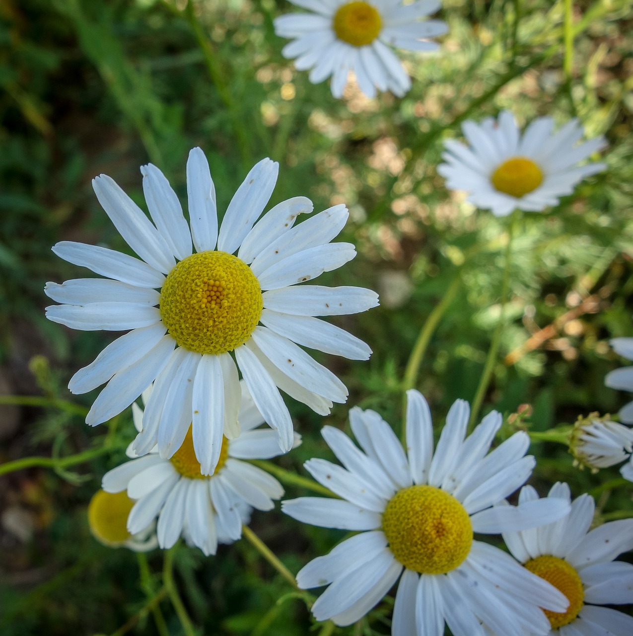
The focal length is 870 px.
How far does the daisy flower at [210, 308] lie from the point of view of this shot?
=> 4.2in
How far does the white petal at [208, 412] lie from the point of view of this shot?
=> 4.3in
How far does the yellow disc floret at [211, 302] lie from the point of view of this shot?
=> 4.2in
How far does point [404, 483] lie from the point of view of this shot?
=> 4.8in
